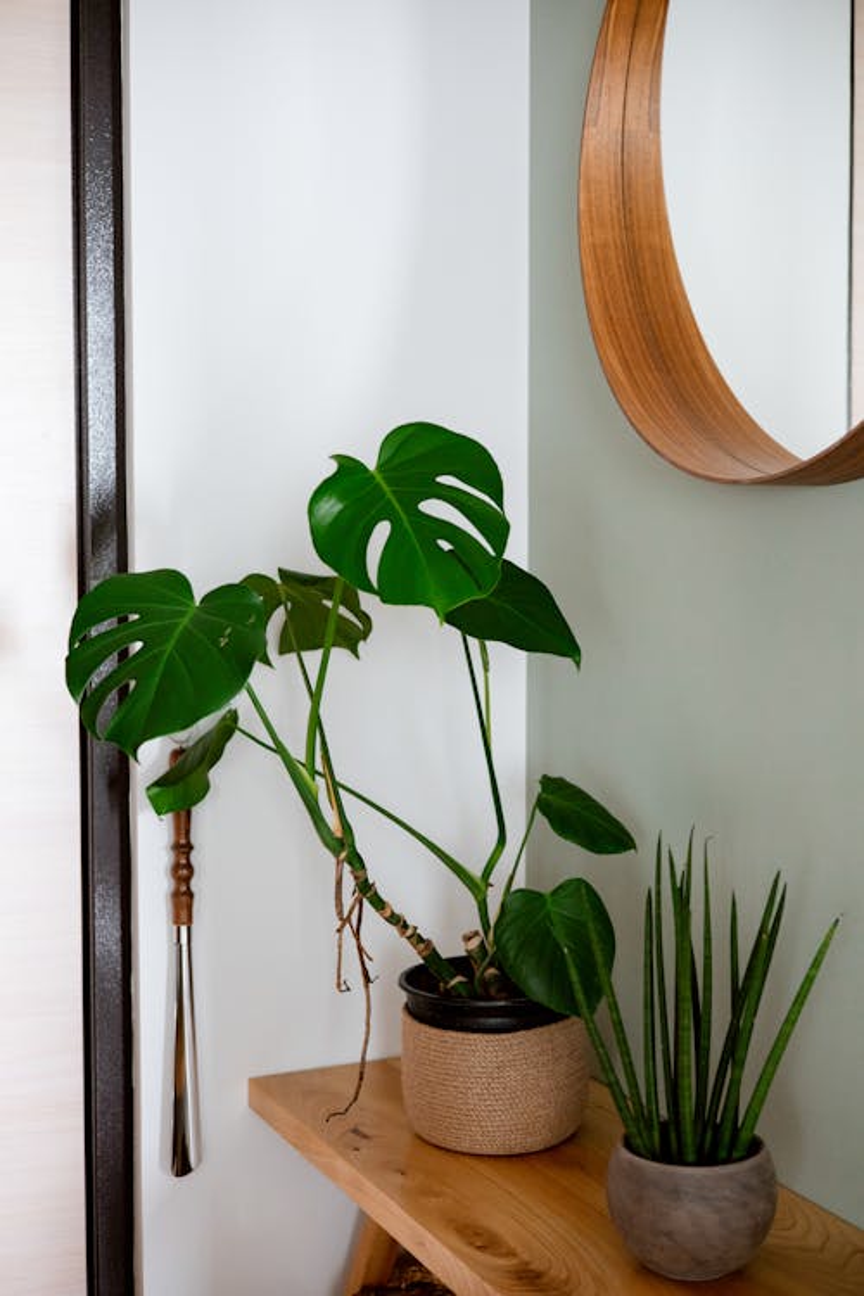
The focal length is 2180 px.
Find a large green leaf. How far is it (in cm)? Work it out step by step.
Pixel: (413, 519)
Edges: (310, 512), (508, 526)
Apparent span = √((508 - 310)² + (526 - 512)²) = 198 px
Real span ≈ 17.6 cm
Distance from the camera = focal length · real span / apparent span = 2180 · 17.6 / 198 = 193.8 cm
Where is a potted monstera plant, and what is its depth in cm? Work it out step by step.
Pixel: (320, 616)
Edges: (310, 501), (564, 1134)
Apparent span = √((564 - 310)² + (1134 - 501)²) = 682 px
Real span ≈ 65.4 cm
Distance from the camera = focal length · real span / apparent span = 2180 · 65.4 / 682 = 209.0 cm
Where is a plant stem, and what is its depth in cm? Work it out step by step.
Pixel: (493, 783)
Edges: (462, 635), (486, 935)
Apparent span = √((486 - 462)² + (935 - 635)²) = 301 px
Real span ≈ 29.9 cm
Distance from the camera = focal length · real span / apparent span = 2180 · 29.9 / 301 = 216.6 cm
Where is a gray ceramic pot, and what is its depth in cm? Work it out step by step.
Pixel: (692, 1212)
Edges: (609, 1208), (773, 1215)
Apparent span = √((773 - 609)² + (1215 - 1208)²) = 164 px
Real span ≈ 13.6 cm
Distance from the camera = focal length · real span / apparent span = 2180 · 13.6 / 164 = 180.8 cm
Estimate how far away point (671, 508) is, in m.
2.194
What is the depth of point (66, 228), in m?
2.313
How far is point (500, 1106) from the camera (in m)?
2.095
